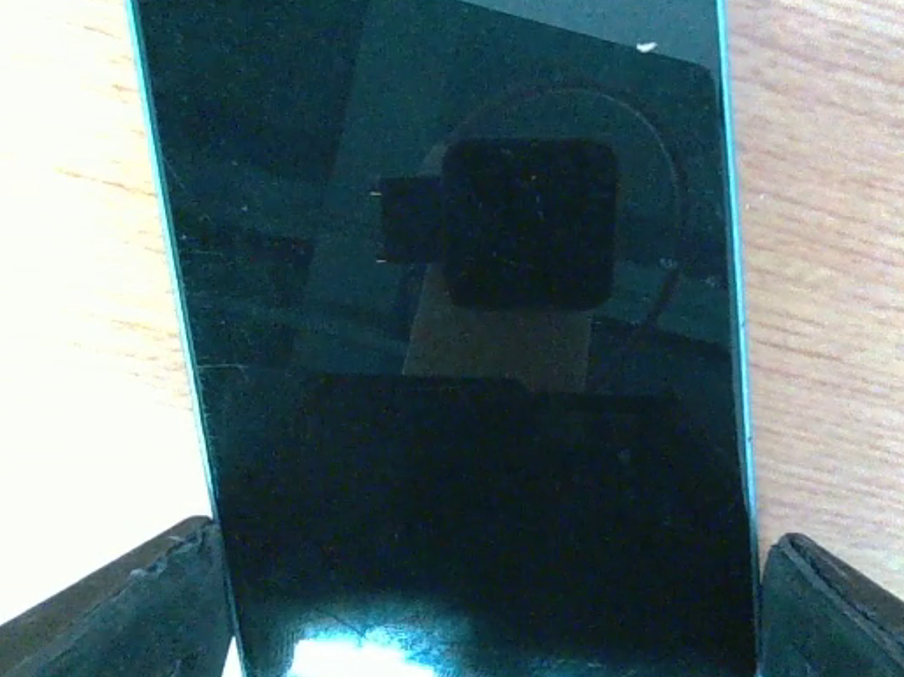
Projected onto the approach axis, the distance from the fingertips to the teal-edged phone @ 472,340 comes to 1.0cm.
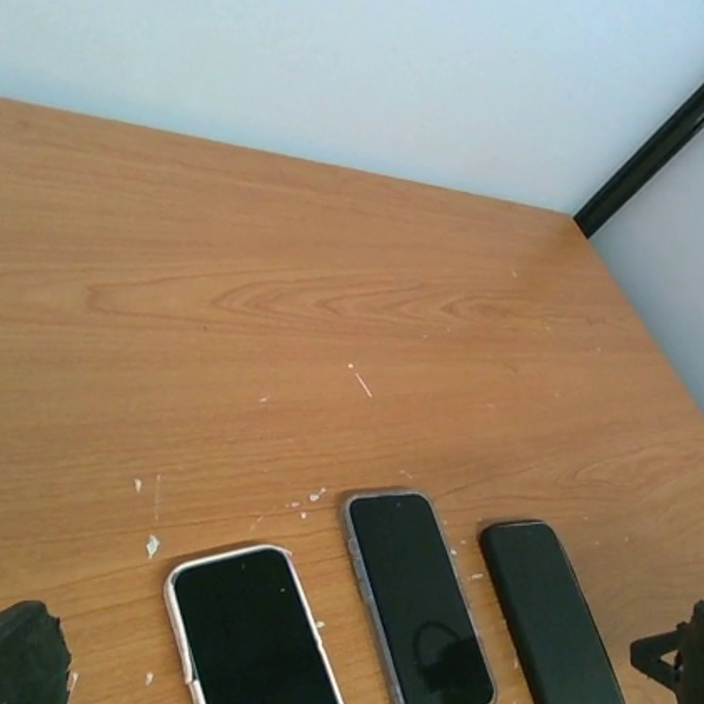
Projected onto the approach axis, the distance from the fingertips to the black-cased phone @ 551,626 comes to 28.7cm.
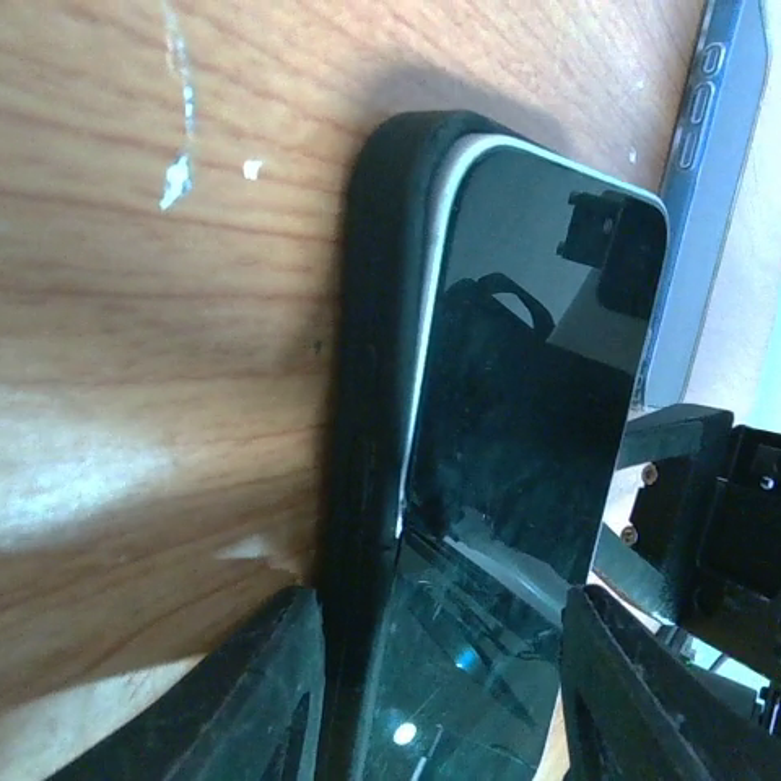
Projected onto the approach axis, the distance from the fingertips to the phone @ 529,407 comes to 2.3cm.
